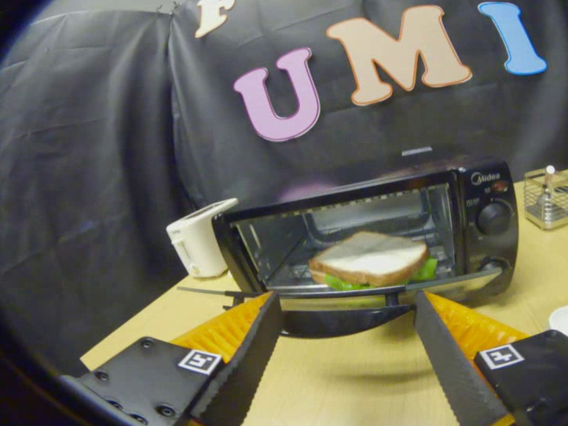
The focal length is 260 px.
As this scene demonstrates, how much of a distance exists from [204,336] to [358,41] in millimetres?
790

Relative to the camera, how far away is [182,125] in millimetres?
930

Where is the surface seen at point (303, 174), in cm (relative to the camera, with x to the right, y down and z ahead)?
(5.9, -13.6, 79.7)

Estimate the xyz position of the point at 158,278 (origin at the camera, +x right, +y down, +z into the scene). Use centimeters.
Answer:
(-48.2, 27.6, 84.8)

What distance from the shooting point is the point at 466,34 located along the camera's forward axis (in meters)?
0.399

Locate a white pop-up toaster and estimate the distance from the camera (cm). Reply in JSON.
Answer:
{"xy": [197, 236], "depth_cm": 61.0}

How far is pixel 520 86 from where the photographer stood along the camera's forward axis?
1.283ft

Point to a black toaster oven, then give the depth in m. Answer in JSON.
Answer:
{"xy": [488, 196], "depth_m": 0.179}

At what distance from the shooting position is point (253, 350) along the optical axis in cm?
9.9

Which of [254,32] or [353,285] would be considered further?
[254,32]

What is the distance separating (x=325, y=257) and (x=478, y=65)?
27.36 inches

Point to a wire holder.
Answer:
(547, 199)

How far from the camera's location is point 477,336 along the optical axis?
0.244ft

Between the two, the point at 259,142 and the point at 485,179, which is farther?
the point at 259,142

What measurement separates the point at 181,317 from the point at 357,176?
444 millimetres

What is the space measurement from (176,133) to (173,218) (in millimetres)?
385

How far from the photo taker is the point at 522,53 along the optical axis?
0.334 meters

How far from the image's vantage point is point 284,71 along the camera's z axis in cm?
69.6

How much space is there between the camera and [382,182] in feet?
0.740

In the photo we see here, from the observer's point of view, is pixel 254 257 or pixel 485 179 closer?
pixel 485 179
